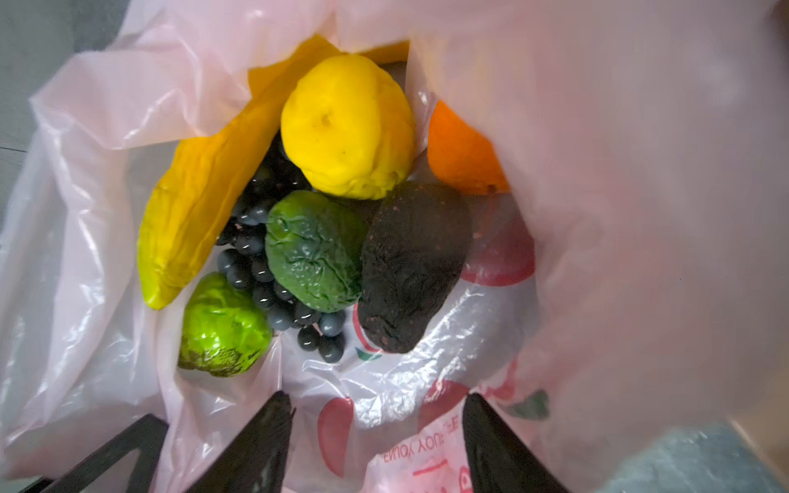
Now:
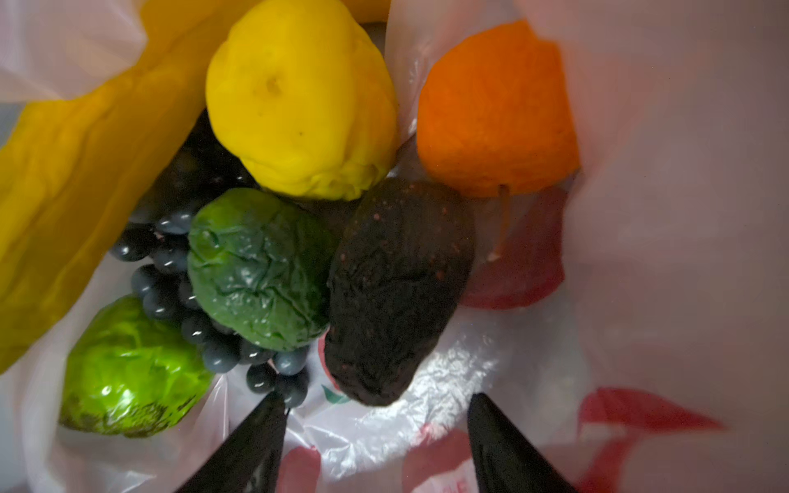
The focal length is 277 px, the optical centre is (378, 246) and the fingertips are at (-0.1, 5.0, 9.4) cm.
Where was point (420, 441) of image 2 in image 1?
[432, 396]
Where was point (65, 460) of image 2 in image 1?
[181, 381]
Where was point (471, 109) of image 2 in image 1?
[463, 133]
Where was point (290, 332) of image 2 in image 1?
[333, 294]
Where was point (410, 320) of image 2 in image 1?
[418, 282]
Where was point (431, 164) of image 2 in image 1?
[437, 171]
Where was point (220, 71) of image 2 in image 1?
[290, 112]
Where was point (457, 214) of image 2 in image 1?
[453, 205]
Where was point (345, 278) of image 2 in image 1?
[373, 252]
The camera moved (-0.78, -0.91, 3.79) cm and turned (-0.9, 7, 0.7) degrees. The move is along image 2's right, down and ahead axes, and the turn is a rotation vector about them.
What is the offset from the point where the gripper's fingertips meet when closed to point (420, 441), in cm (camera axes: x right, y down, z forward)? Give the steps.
Same point in image 1: (432, 396)
Lens distortion: small
With the camera's turn undone = (432, 396) rotated by (0.9, -7, -0.7) degrees = (399, 388)
Shift in y = 388 - 441 = -53 px
Pixels from centre = 388 - 246 = 142 px
Depth = (focal length * move down - pixels from centre * move ahead) / shift = (277 * (-0.91) - 142 * 3.79) / (-53) = (-252.07 - 538.18) / (-53) = -790.25 / (-53) = 14.9 cm
Right of the camera ≈ 2.3 cm
Down from the camera ≈ 9.9 cm
Offset = (right, down, depth) - fingertips = (2.3, 9.9, 14.9) - (-0.1, 5.0, 9.4) = (2.4, 4.9, 5.5) cm
Between the fingers? no
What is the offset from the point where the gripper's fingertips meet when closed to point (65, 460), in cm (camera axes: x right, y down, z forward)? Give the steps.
Same point in image 1: (181, 381)
Lens distortion: small
With the camera's turn undone = (181, 381) rotated by (0.9, -7, -0.7) degrees = (129, 392)
Shift in y = 392 - 460 = -68 px
Pixels from centre = 392 - 246 = 146 px
Depth = (focal length * move down - pixels from centre * move ahead) / shift = (277 * (-0.91) - 146 * 3.79) / (-68) = (-252.07 - 553.34) / (-68) = -805.41 / (-68) = 11.8 cm
Right of the camera ≈ -13.4 cm
Down from the camera ≈ 8.6 cm
Offset = (right, down, depth) - fingertips = (-13.4, 8.6, 11.8) - (-0.1, 5.0, 9.4) = (-13.3, 3.6, 2.4) cm
Between the fingers? no
